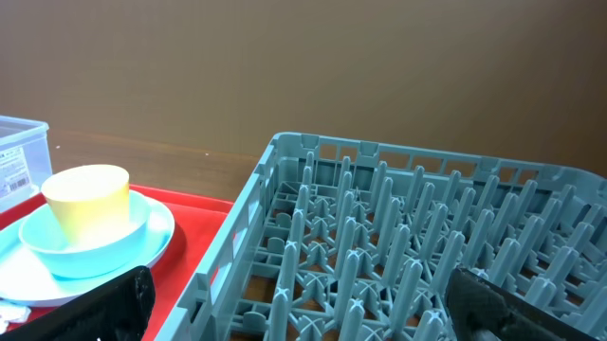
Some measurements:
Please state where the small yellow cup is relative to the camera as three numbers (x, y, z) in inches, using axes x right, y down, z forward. (-8.5, 0.8, 12.1)
